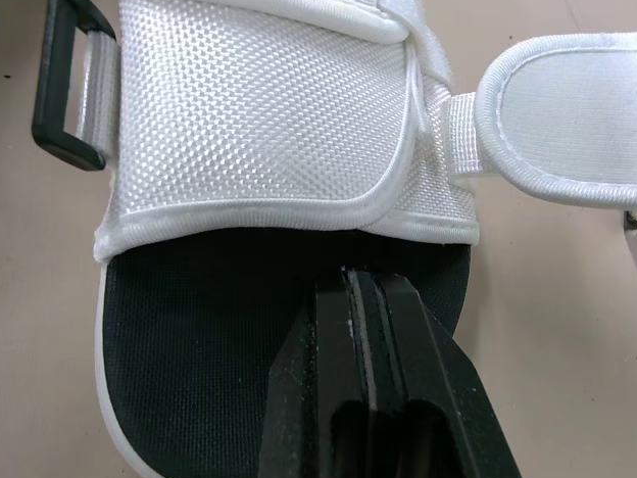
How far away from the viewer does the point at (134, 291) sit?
87 millimeters
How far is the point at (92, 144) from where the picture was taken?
79 millimeters
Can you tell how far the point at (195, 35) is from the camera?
80 millimeters
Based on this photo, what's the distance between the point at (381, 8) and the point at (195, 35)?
45 millimeters
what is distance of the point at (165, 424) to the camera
83 millimeters
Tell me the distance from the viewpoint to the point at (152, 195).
75 millimeters
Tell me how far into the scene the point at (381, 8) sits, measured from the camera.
96 millimeters
